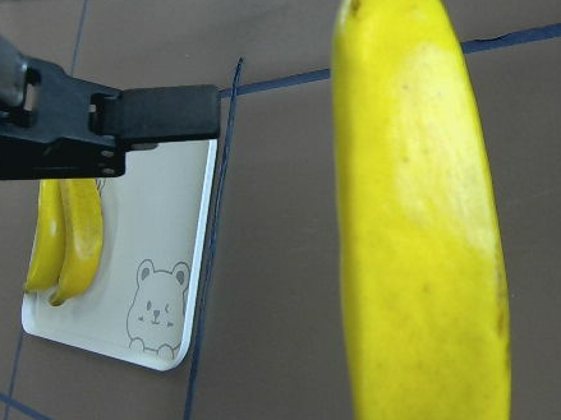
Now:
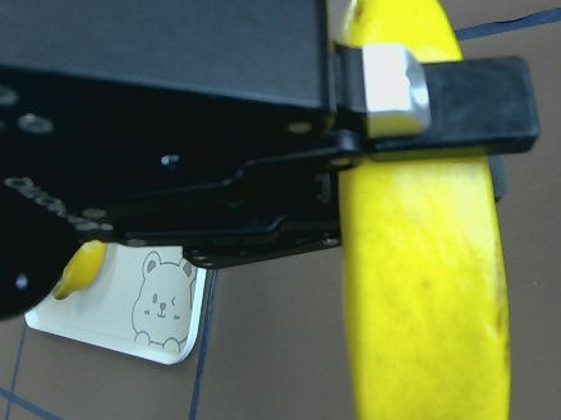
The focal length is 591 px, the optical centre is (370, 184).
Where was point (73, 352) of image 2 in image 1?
[69, 358]
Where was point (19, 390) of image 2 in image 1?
[17, 393]
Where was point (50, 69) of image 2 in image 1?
moved
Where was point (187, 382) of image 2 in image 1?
[180, 389]
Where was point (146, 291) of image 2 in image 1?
[140, 298]
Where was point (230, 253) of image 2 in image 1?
moved
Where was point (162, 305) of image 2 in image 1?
[156, 312]
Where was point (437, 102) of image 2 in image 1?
moved
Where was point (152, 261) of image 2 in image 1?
[146, 268]
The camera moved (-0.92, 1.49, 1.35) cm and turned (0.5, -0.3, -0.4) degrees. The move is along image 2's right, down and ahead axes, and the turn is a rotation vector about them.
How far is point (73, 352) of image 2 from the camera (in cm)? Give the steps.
Same point in image 1: (69, 358)
Lens distortion: small
Without the rotation = (69, 358) rotated by (-0.5, 0.3, 0.4) degrees = (71, 361)
Parallax in y = 361 − 352 = 9 px, too small to triangulate
Depth ≈ 71.7 cm
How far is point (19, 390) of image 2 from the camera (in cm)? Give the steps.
Same point in image 1: (17, 393)
Lens distortion: small
Without the rotation = (17, 393) rotated by (-0.5, 0.3, 0.4) degrees = (19, 396)
Parallax in y = 396 − 390 = 6 px, too small to triangulate
Depth ≈ 78.5 cm
